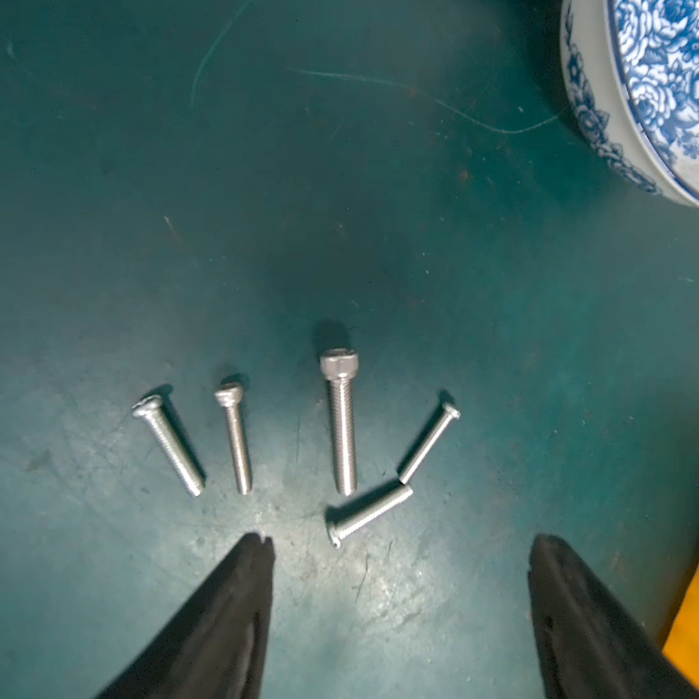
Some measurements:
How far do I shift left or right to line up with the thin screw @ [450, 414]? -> right 0.018 m
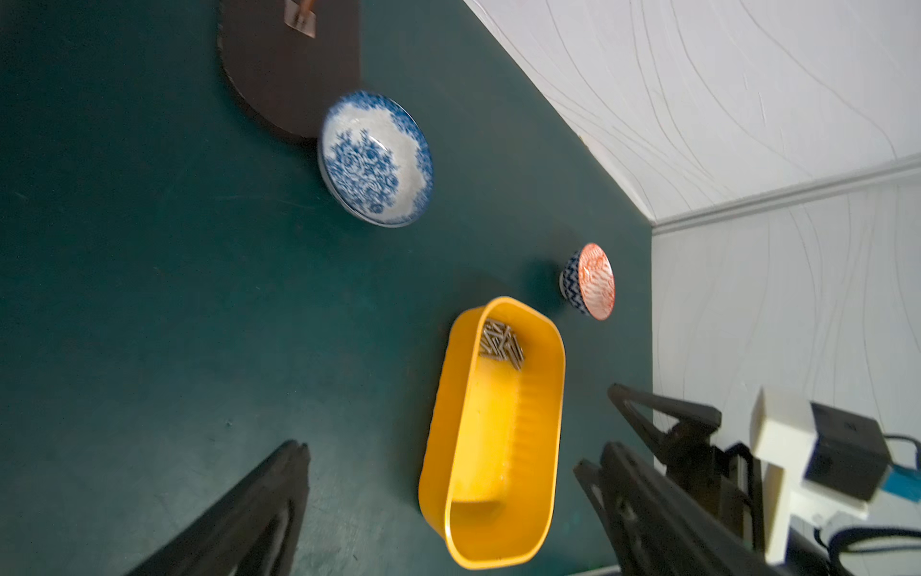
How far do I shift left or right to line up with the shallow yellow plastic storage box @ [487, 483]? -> right 0.038 m
